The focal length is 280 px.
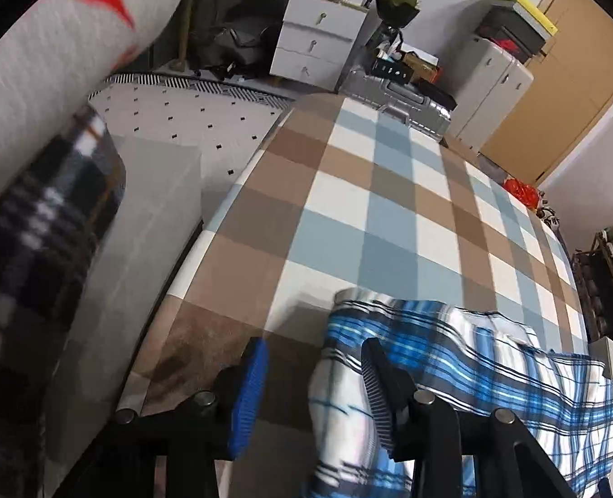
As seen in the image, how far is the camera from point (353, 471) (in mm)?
104

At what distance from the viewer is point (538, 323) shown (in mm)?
274

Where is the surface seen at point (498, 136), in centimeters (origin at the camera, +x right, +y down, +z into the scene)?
(129.9, -81.3, 147.5)

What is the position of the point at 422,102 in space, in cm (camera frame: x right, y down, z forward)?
(42.4, -55.5, 87.9)

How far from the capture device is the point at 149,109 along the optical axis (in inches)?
36.74

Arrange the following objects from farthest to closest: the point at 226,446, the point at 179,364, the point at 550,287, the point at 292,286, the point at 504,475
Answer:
the point at 550,287 → the point at 292,286 → the point at 179,364 → the point at 226,446 → the point at 504,475

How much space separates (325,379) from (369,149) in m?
0.287

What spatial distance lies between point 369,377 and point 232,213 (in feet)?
0.528

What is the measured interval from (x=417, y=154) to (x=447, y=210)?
0.108 m

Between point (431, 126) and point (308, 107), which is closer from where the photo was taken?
point (308, 107)

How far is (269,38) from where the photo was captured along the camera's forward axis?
1.033 m

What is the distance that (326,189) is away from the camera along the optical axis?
261mm

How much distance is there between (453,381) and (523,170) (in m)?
2.237

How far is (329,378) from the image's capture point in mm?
132

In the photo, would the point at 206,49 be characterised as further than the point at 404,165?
Yes

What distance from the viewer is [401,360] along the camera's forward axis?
6.03 inches

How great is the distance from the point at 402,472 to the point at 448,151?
0.486m

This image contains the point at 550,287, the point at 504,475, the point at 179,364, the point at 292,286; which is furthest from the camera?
the point at 550,287

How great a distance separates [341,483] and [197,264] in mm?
159

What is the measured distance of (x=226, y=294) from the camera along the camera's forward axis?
0.176 meters

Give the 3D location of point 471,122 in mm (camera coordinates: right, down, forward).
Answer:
(758, -610, 1047)

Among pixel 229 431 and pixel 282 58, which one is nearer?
pixel 229 431

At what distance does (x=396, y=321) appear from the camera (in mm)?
170
